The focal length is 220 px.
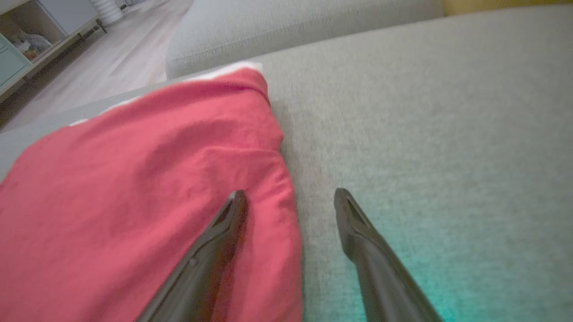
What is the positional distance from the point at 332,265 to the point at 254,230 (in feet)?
0.121

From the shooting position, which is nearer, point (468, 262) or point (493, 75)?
point (468, 262)

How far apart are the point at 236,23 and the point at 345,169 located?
1.403 ft

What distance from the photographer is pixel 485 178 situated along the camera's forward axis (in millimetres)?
103

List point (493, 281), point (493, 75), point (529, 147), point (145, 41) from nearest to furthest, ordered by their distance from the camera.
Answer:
point (493, 281)
point (529, 147)
point (493, 75)
point (145, 41)

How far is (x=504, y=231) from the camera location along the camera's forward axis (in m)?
0.089

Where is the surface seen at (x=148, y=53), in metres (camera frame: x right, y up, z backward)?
(-0.954, 0.867, -1.495)

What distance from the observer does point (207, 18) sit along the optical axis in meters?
0.442

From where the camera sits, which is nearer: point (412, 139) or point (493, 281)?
point (493, 281)

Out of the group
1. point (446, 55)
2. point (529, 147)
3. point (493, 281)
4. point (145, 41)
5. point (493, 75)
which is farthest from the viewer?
point (145, 41)

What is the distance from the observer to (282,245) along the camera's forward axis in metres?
0.088

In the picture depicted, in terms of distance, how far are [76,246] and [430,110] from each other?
19.8cm

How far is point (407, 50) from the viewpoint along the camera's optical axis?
18.4 centimetres

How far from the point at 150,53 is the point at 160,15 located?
0.971 meters

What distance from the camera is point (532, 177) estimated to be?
98 millimetres

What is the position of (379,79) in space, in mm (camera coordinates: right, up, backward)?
(70, 75, -164)

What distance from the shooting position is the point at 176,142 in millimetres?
109

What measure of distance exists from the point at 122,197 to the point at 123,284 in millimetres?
37

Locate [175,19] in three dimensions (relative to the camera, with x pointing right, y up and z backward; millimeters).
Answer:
(-964, 1385, -1861)

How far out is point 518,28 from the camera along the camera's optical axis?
0.582ft

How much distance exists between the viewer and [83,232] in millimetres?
93

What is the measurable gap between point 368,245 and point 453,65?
0.537 ft

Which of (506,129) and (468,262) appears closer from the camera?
(468,262)
